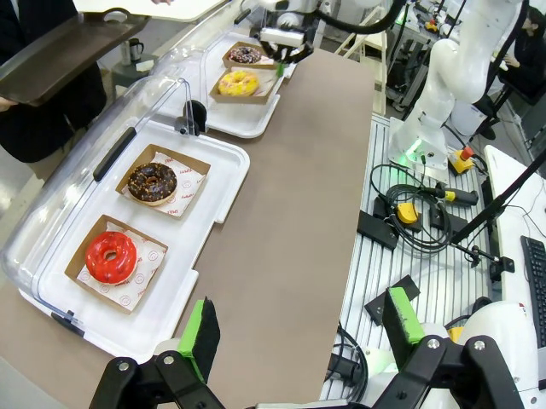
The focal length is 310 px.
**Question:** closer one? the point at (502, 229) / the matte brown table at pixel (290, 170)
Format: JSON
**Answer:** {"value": "matte brown table at pixel (290, 170)"}

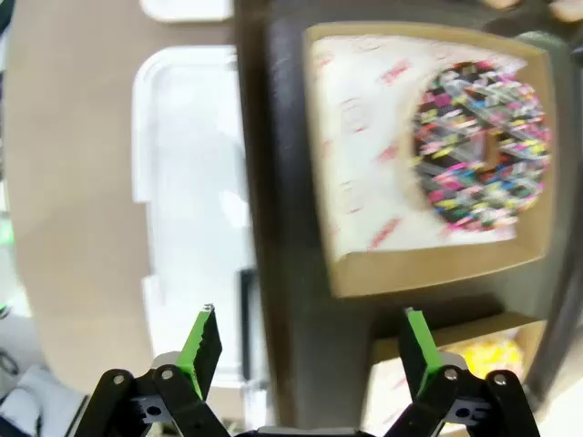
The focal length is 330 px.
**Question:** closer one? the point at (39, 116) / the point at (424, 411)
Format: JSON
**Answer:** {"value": "point at (424, 411)"}

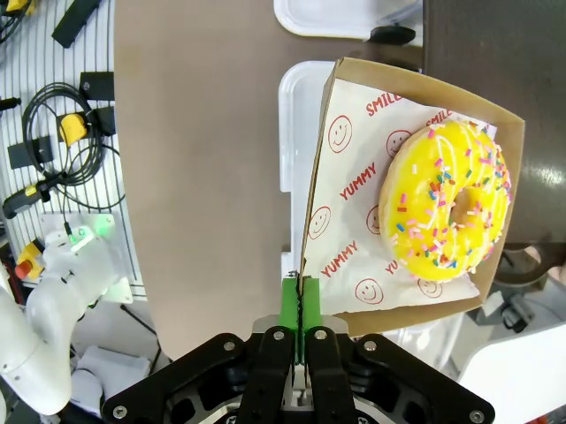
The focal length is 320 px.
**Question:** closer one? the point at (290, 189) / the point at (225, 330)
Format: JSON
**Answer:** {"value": "point at (290, 189)"}

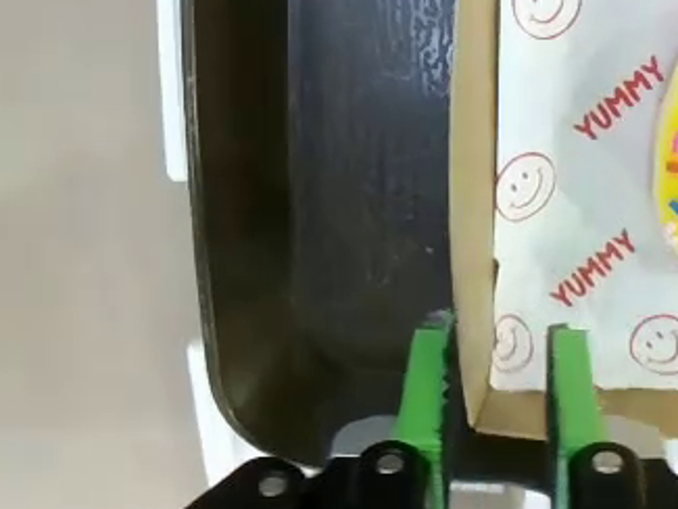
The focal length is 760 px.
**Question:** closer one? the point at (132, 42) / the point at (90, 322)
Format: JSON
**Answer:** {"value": "point at (132, 42)"}

